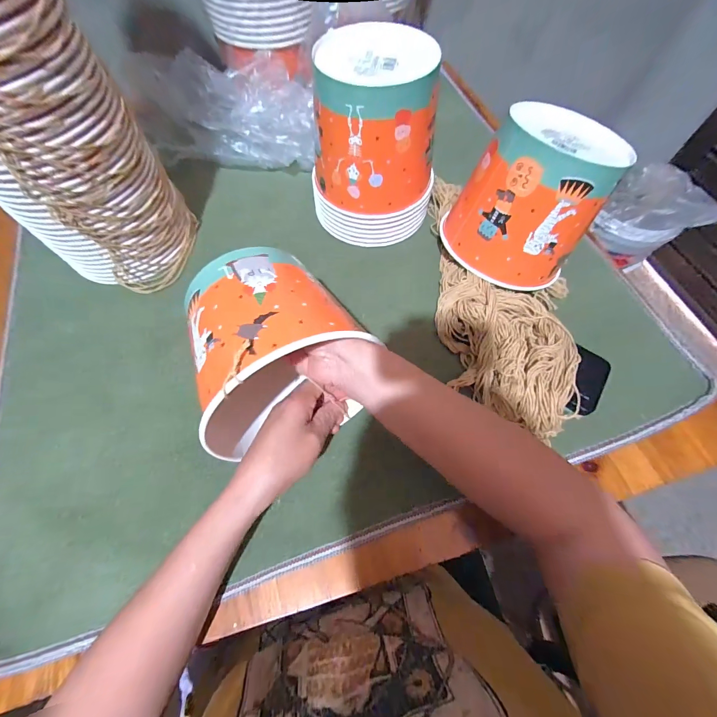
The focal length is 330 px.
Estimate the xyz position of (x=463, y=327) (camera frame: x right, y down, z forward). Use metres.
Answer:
(0.118, -0.035, 0.367)

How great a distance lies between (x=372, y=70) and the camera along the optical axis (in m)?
0.337

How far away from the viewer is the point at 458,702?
0.185 meters

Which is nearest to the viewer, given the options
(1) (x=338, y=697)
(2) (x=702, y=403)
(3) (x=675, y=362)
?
(1) (x=338, y=697)

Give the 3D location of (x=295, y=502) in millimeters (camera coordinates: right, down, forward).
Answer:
(-62, 141, 321)

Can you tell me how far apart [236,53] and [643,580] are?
71.3 centimetres

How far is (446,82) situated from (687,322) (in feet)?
4.220

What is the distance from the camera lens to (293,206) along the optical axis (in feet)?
1.592

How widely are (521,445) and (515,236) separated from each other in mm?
223

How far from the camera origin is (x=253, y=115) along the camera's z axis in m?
0.458

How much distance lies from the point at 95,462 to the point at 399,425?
1.007 feet

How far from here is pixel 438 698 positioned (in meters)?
0.189

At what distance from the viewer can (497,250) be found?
36.4 centimetres

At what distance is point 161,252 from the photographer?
428 mm

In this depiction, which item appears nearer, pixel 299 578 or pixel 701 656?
pixel 701 656

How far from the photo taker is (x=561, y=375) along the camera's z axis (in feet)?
1.095

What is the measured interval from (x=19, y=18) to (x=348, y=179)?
282mm

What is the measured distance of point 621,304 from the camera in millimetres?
438

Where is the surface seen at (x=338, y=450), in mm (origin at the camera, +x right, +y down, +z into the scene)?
(-21, 95, 340)

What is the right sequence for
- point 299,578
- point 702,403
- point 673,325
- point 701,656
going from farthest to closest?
1. point 673,325
2. point 702,403
3. point 299,578
4. point 701,656

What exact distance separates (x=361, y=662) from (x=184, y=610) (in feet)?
0.428

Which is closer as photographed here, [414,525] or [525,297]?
[414,525]

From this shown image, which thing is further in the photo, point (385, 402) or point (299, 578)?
point (299, 578)
